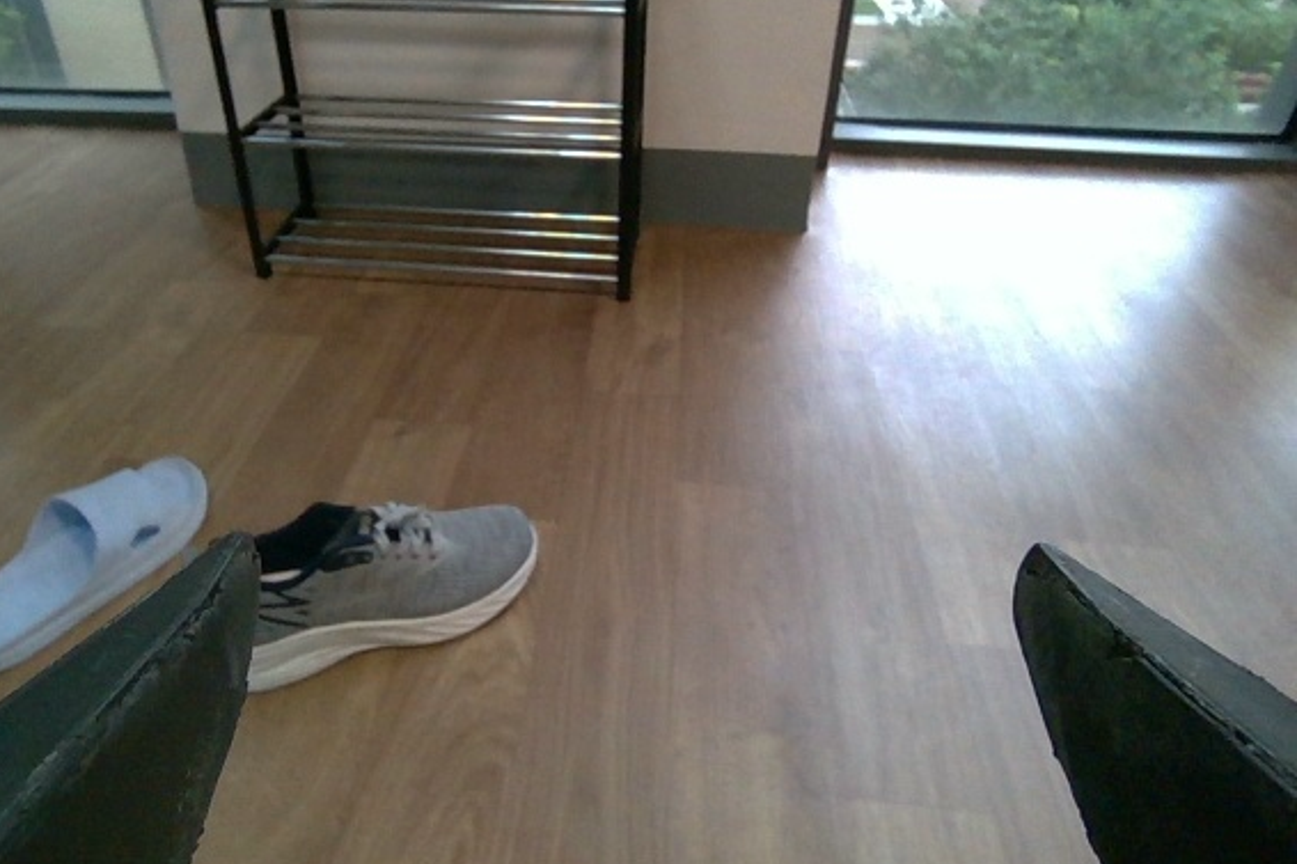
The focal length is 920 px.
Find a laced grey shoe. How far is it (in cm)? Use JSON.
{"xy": [392, 574], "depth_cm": 70.9}
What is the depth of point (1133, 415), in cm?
97.4
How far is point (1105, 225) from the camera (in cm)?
140.3
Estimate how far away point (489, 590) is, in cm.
73.9
